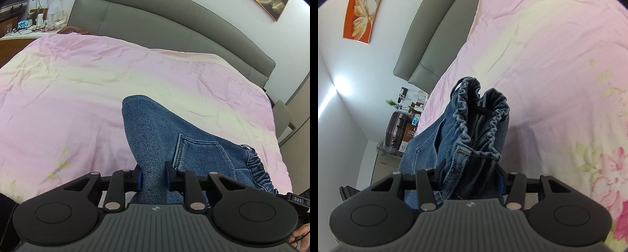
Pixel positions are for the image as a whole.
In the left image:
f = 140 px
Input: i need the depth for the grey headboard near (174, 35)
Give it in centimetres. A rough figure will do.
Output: Estimated at 90 cm.
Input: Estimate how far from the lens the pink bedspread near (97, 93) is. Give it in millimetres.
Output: Estimated at 282 mm.
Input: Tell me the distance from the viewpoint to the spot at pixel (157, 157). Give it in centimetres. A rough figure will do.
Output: 13 cm from the camera.
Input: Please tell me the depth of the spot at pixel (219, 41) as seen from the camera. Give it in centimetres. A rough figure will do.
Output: 92 cm.
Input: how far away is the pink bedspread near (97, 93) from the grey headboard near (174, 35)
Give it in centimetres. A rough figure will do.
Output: Just about 92 cm.
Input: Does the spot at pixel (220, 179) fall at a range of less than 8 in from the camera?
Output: Yes.
